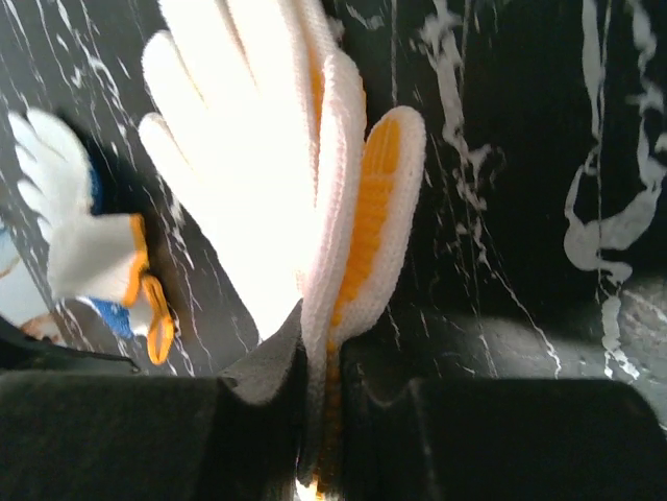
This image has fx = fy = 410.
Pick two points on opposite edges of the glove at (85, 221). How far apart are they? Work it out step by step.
True size ≈ 18.2 cm
Endpoints: (52, 115), (122, 336)
Apparent size = √((122 − 52)² + (336 − 115)²) = 232 px
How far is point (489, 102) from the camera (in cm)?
11.1
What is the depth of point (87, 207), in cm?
25.8
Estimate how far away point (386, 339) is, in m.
0.173
